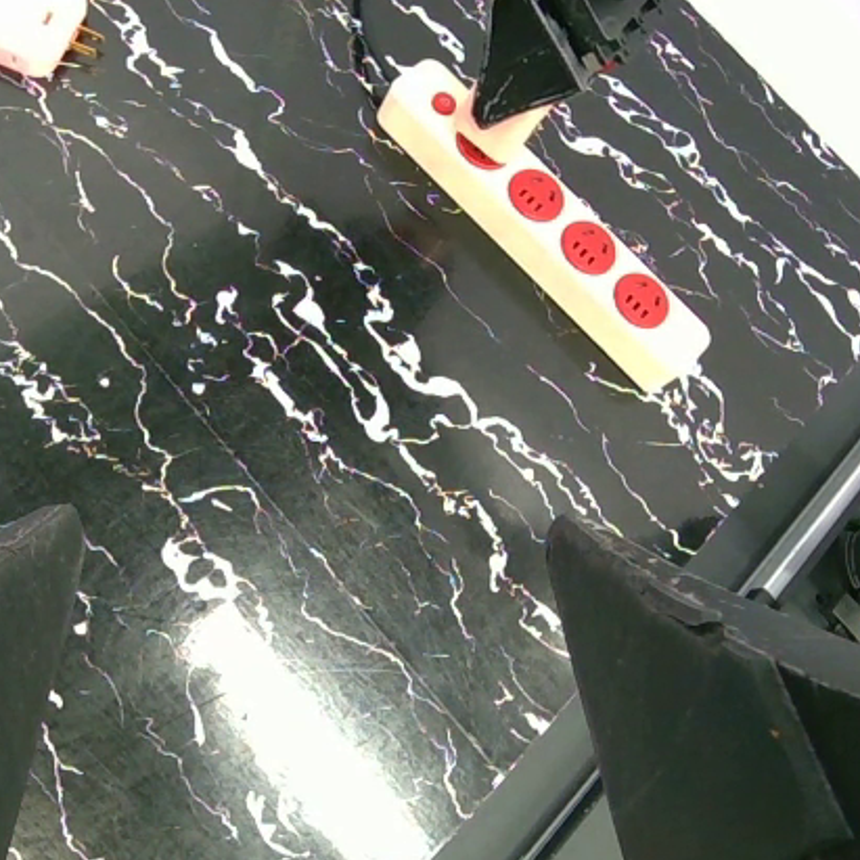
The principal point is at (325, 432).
Prompt: What is the camera-relative position of the white power strip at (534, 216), in inches, with the axes x forward, y left, z up?
Response: 19.2, -4.9, 5.1

